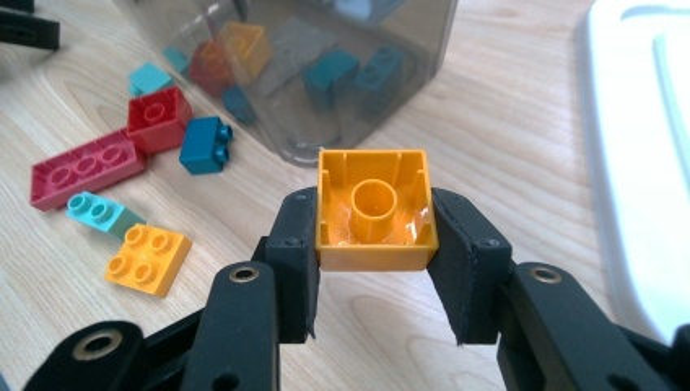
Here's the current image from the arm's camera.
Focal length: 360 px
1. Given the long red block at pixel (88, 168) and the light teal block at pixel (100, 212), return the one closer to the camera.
Looks like the light teal block.
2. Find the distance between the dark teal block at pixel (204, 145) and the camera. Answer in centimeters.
20.1 cm from the camera.
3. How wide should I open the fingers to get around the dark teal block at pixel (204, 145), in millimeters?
I'd say 26 mm.
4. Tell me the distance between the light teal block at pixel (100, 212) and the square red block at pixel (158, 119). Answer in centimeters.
Somewhere around 6.3 cm.
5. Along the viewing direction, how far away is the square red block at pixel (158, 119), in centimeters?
21.0 cm from the camera.
